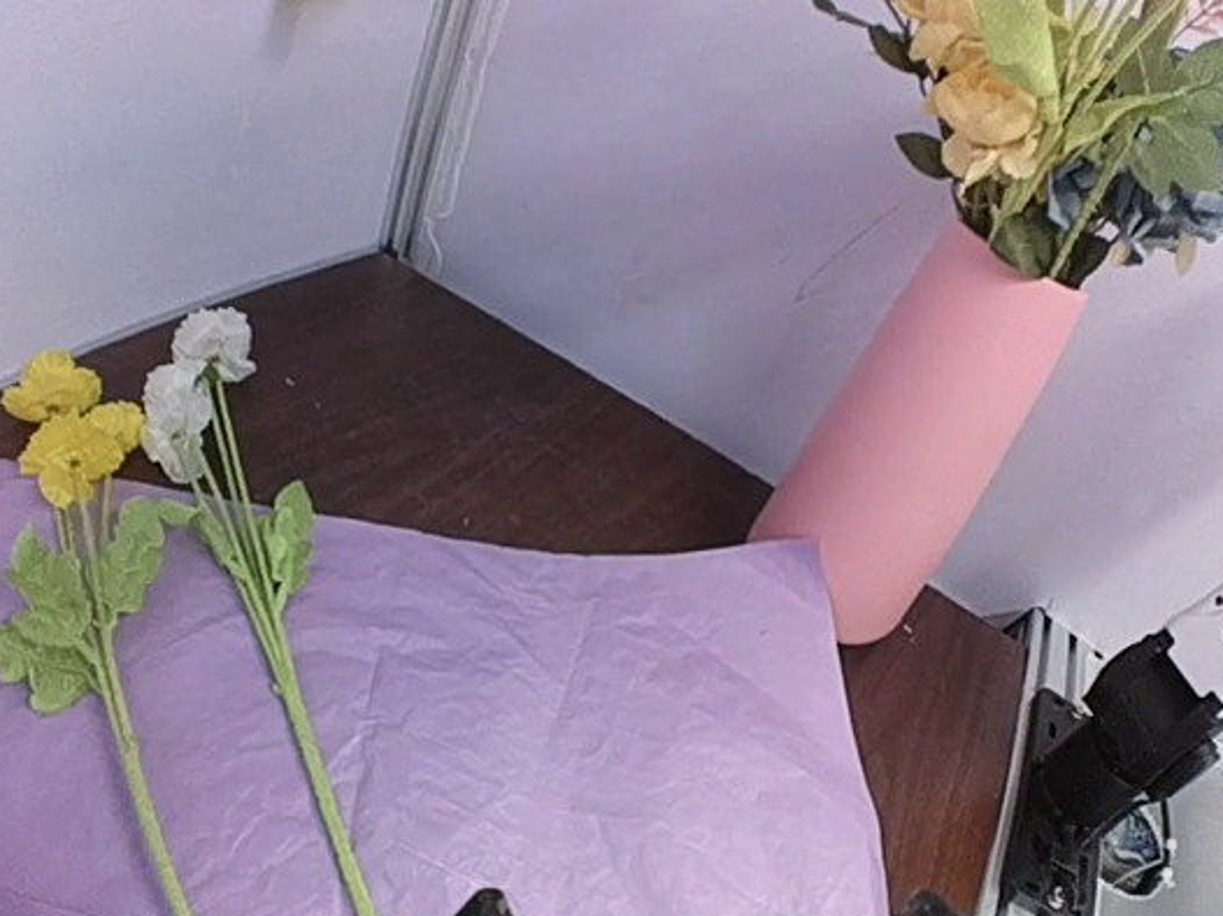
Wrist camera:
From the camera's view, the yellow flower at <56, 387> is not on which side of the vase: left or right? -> right
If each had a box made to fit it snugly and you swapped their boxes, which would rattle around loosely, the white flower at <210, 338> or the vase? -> the white flower
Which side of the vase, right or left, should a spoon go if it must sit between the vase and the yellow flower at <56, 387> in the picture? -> left
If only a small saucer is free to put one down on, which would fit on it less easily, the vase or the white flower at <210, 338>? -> the vase
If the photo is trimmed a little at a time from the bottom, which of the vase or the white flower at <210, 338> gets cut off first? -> the vase
